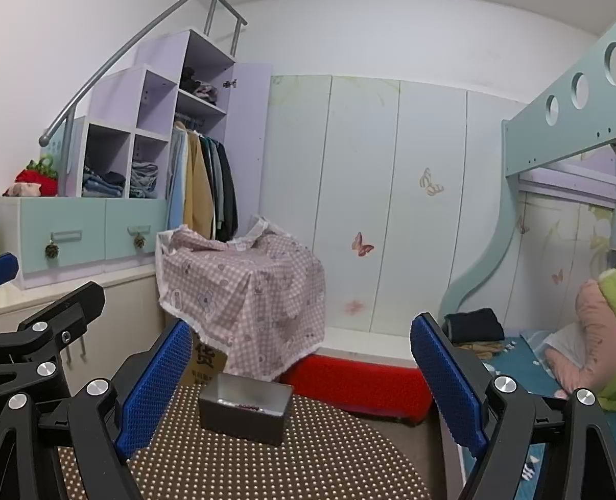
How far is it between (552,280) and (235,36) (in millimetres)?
2484

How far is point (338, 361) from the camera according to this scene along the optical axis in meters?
1.49

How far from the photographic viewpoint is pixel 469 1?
1.39 meters

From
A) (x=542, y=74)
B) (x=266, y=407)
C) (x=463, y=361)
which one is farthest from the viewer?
(x=542, y=74)

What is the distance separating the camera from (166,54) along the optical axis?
1286 millimetres

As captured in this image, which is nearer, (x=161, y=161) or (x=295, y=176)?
(x=161, y=161)

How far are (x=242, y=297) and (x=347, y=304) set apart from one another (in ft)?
2.79

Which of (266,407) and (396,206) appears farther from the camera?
(396,206)

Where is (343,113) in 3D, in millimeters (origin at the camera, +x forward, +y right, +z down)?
(1694, 209, -786)

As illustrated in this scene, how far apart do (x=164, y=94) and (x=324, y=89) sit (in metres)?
0.92

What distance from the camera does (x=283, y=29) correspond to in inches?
68.20

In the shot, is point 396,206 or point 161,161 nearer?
point 161,161

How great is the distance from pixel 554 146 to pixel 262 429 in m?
1.26

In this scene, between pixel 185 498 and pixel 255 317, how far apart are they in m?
0.86

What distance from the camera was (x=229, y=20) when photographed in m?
1.80

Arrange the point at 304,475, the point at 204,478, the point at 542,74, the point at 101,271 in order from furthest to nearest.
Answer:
1. the point at 542,74
2. the point at 101,271
3. the point at 304,475
4. the point at 204,478

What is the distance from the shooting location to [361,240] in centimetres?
175.1

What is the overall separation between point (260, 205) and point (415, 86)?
116.9 cm

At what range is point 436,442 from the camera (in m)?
1.28

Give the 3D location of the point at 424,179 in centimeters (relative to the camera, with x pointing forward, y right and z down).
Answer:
(162.0, 64.1, -38.0)

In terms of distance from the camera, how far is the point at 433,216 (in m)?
1.63

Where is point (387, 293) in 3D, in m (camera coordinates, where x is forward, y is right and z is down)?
(1.743, 0.452, 0.245)

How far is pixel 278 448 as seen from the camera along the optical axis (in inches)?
17.18
